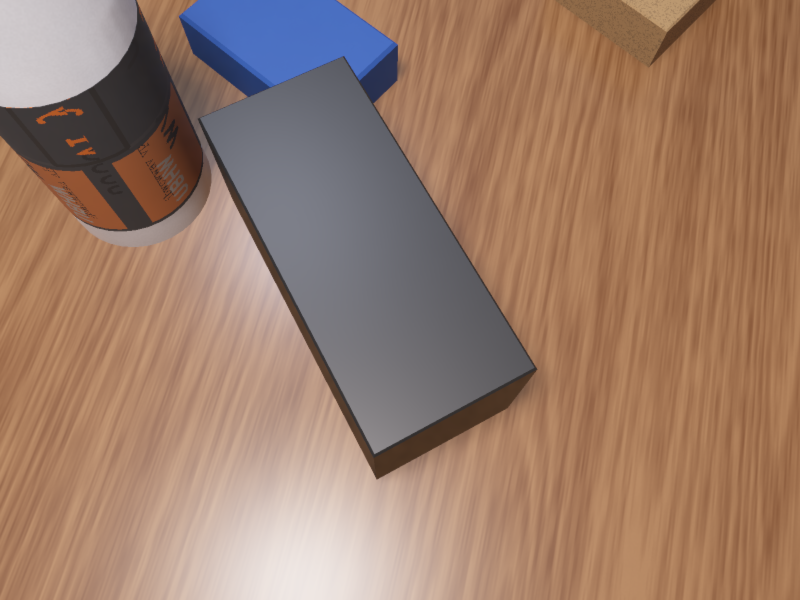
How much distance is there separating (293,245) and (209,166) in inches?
3.85

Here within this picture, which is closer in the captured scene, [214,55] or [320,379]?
[320,379]

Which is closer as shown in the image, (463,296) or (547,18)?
(463,296)

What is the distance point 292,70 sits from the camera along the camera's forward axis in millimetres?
296

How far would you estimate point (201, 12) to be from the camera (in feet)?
1.001

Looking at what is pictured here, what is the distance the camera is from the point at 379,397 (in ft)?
0.709

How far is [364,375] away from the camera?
0.218 meters

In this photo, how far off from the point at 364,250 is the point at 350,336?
0.029m

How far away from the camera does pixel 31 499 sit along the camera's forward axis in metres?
0.263

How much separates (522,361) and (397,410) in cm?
4.1

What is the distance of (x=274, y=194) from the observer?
0.782 ft

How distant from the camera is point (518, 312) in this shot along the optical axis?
0.291 m

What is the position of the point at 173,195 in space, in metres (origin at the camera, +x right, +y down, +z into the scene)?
(-0.087, -0.040, 0.278)

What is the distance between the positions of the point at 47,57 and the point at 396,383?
0.429 ft

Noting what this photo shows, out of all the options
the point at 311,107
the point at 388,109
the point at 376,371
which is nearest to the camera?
the point at 376,371

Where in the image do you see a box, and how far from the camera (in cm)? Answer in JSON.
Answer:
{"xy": [366, 265], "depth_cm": 23.0}

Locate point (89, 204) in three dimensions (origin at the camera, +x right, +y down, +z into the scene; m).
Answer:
(-0.112, -0.035, 0.262)

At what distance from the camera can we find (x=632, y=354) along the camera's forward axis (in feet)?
0.936
